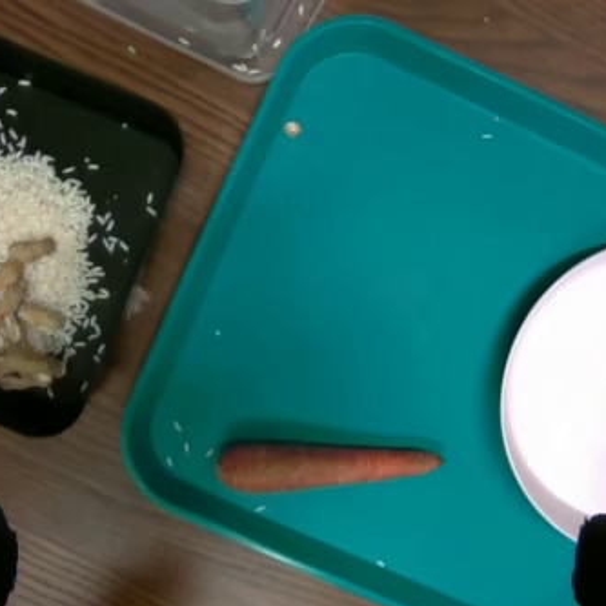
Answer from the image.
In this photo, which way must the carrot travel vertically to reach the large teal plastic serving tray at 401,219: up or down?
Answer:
up
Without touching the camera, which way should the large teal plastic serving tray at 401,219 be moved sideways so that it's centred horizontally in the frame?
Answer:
left
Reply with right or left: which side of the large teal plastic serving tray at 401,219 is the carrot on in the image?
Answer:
left
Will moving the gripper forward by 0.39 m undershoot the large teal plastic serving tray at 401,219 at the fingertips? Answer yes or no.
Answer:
No.
